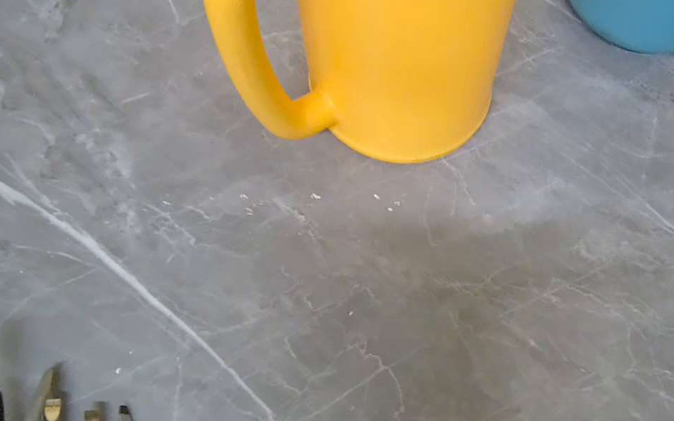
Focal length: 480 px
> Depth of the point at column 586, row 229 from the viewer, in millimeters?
226 millimeters, roughly.
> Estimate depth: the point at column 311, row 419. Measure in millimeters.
Roughly 195 millimeters.
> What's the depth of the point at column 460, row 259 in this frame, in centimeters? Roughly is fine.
That's 22 centimeters.
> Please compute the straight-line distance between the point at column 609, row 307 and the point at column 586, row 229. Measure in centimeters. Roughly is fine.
Best guess: 4 centimeters.
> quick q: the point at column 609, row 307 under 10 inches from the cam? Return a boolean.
True
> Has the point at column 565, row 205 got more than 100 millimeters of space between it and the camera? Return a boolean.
True
